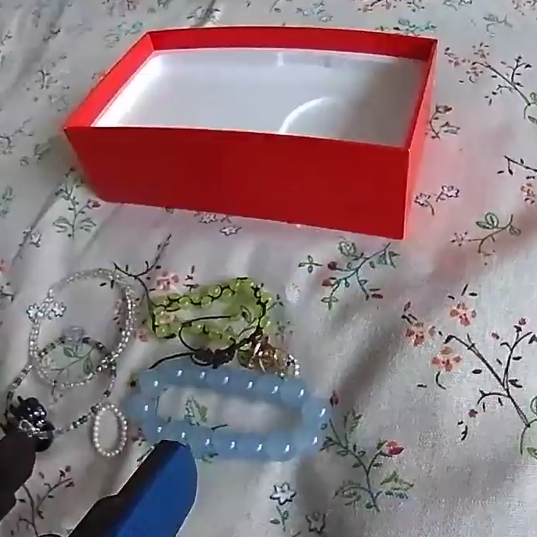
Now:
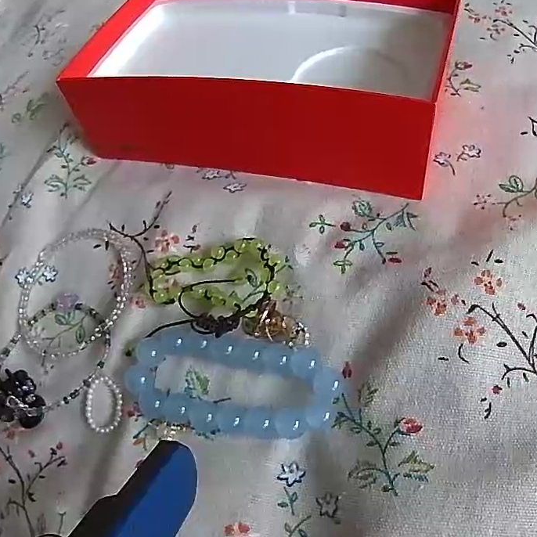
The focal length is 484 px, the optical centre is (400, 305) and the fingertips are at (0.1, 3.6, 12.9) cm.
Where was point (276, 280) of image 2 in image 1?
[267, 316]
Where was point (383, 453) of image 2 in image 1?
[367, 473]
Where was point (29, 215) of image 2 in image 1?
[38, 254]
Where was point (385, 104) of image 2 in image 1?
[365, 152]
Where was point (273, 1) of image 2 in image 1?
[263, 54]
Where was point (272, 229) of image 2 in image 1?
[263, 269]
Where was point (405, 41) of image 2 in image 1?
[385, 89]
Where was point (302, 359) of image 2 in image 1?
[292, 388]
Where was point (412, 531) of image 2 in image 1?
out of view
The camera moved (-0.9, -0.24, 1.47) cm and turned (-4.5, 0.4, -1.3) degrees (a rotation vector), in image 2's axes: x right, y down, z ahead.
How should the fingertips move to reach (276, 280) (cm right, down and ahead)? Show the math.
Same point in image 1: (267, 316)
Lens distortion: small
Without the rotation = (267, 316) rotated by (4.5, -0.4, 1.3) degrees = (263, 275)
Parallax in x = 263 - 276 = -13 px
Pixels from centre = 263 - 400 = -137 px
Depth = (focal length · move right - pixels from centre · move ahead) / parallax = (484 · (-0.9) - (-137) · 1.47) / (-13) = (-435.6 - (-201.39)) / (-13) = -234.21 / (-13) = 18.0 cm
Right of the camera ≈ -4.8 cm
Down from the camera ≈ -1.0 cm
Offset = (right, down, depth) - fingertips = (-4.8, -1.0, 18.0) - (0.1, 3.6, 12.9) = (-4.9, -4.6, 5.1) cm
Between the fingers? no
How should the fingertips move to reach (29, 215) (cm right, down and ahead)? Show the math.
Same point in image 1: (38, 254)
Lens distortion: too large to triangulate
Estimated depth ≈ 19.1 cm
Right of the camera ≈ -19.0 cm
Down from the camera ≈ -4.6 cm
Offset = (right, down, depth) - fingertips = (-19.0, -4.6, 19.1) - (0.1, 3.6, 12.9) = (-19.1, -8.2, 6.2) cm
Between the fingers? no
